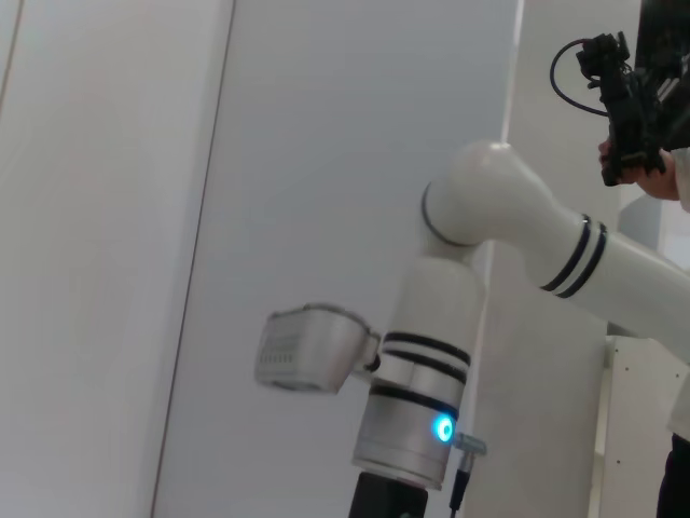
Operator: how far between the spot at [157, 171] and the spot at [615, 481]
(Unit: inches) Tell me briefly.
Robot: That's roughly 52.7 inches.
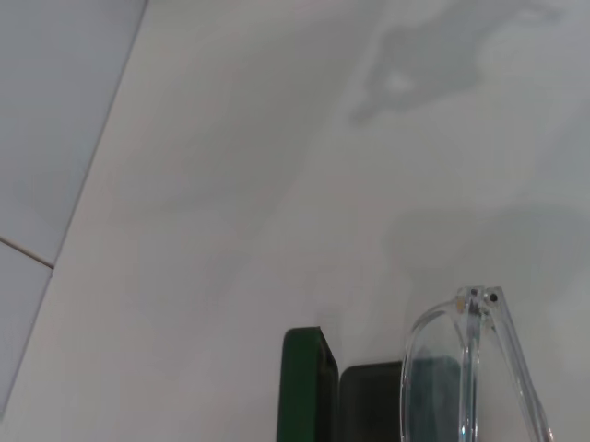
Operator: how far between the spot at [312, 102] and the spot at [122, 111]
(Unit: inches) Tell me briefly.
Robot: That's roughly 8.9 inches.
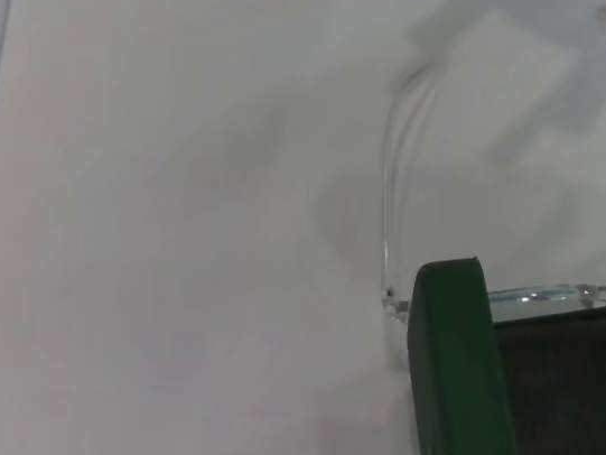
Operator: how far between the spot at [572, 192] and the spot at [529, 252]
(Unit: inches) Tell me briefly.
Robot: That's roughly 1.2 inches.
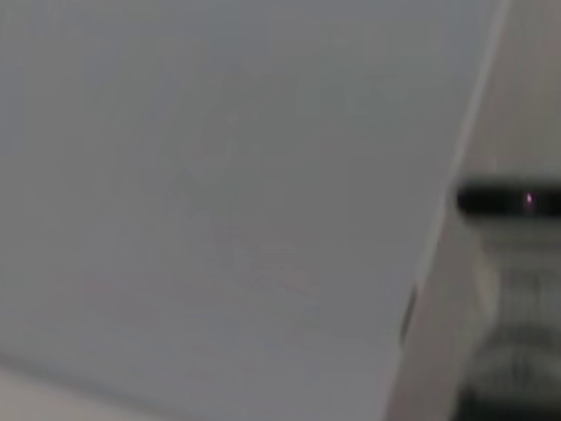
Operator: how far between the spot at [401, 24] and the spot at [261, 120]
(Unit: inches) Tell me briefly.
Robot: That's roughly 4.9 inches.
